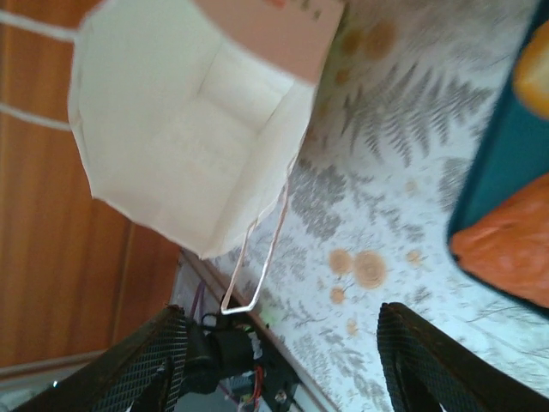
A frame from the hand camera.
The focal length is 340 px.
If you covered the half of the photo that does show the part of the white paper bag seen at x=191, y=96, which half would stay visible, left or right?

right

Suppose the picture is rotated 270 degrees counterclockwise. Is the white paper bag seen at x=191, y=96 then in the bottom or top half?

top

